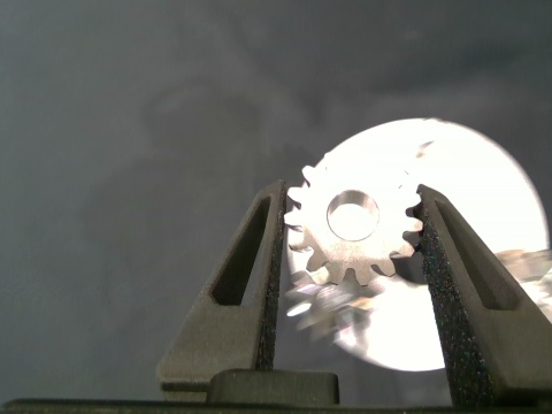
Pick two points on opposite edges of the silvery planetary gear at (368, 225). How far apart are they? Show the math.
Physical size ≈ 3.9 cm
Edges: (286, 223), (421, 227)
Size in the image = √((421 − 286)² + (227 − 223)²) = 135 px
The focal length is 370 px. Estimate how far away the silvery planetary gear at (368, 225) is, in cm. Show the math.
Depth = focal length × physical size ÷ size in the image = 370 × 3.9 ÷ 135 = 10.7 cm
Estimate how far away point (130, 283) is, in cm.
21.1
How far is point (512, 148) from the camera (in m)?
0.220
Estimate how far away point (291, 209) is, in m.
0.126
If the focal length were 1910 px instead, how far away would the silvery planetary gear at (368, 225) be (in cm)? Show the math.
Depth = focal length × physical size ÷ size in the image = 1910 × 3.9 ÷ 135 = 55.2 cm
